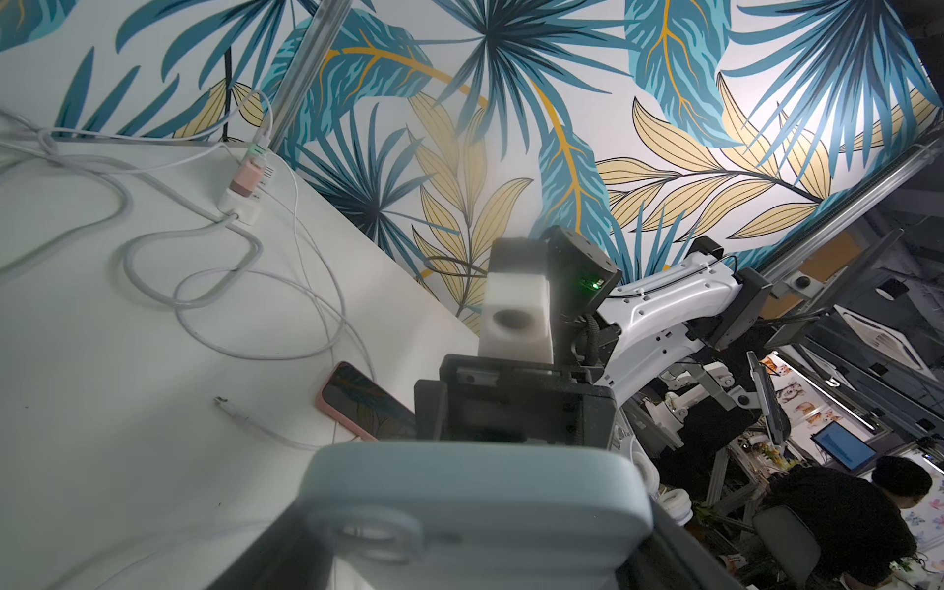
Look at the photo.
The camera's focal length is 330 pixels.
Let me know the depth of the pink phone at (352, 398). Use inches. Answer: 15.9 inches.
For alignment with the pink phone at (352, 398), is a rightward move of the end effector required? Answer: No.
